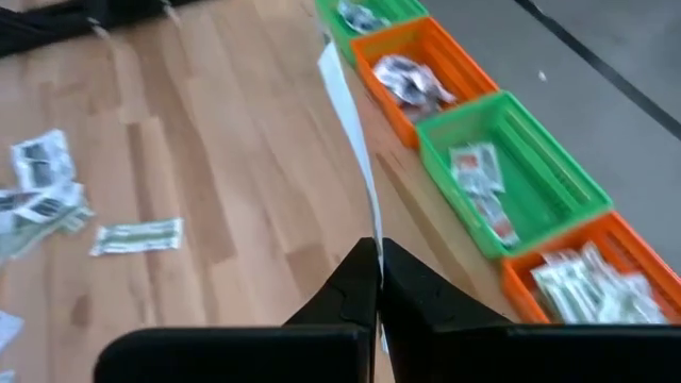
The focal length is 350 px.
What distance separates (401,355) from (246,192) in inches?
13.02

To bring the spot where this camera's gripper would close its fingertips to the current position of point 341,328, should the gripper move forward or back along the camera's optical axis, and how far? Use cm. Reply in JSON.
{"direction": "back", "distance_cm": 7.3}

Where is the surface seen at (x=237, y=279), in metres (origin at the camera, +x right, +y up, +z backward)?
(-0.105, -0.085, -0.333)

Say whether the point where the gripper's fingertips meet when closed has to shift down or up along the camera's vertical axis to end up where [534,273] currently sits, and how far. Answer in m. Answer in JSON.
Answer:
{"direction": "down", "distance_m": 0.050}

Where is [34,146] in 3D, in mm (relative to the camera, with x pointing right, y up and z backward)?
(-385, 56, -421)

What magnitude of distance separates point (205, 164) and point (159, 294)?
5.91 inches

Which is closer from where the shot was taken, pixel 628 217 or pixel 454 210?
pixel 454 210

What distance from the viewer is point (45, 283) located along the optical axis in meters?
0.34

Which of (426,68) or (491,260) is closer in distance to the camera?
(491,260)

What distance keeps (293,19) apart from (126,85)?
25.7cm

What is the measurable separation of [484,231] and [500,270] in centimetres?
6.1

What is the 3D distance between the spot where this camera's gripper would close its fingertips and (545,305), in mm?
244

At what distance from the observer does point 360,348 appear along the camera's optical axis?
1.41 inches

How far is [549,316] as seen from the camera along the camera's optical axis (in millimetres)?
278

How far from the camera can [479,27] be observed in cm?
177.9

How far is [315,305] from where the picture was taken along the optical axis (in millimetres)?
64

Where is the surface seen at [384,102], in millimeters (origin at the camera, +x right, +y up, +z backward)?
(43, 101, -392)

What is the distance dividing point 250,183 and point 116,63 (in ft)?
1.01

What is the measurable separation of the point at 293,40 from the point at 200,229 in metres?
0.30

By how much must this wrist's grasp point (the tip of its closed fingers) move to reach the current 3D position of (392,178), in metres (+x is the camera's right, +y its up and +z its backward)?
(0.039, 0.033, -0.271)

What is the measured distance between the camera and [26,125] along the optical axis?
44.2 centimetres

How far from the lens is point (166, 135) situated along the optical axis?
42.5 centimetres

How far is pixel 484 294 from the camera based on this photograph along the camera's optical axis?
31.5 centimetres

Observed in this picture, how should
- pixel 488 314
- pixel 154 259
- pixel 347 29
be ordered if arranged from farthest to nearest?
pixel 347 29 > pixel 154 259 > pixel 488 314

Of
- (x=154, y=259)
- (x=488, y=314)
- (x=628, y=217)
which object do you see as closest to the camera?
(x=488, y=314)

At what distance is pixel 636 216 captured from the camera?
123.0 cm

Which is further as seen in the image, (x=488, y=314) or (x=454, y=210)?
(x=454, y=210)
